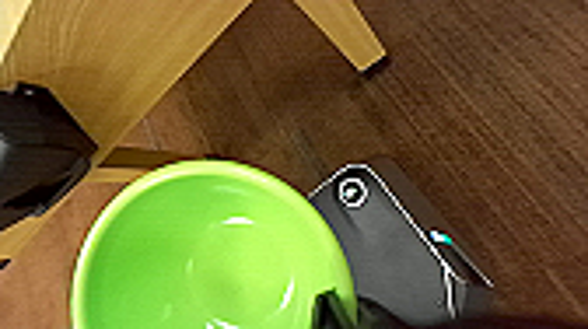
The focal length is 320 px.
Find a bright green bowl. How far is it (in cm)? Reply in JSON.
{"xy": [211, 253], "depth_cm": 16.6}
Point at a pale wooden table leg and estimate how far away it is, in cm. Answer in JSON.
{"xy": [334, 15], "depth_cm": 61.3}
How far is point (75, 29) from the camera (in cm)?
24.3
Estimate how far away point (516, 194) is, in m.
0.710
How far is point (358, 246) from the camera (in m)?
0.583
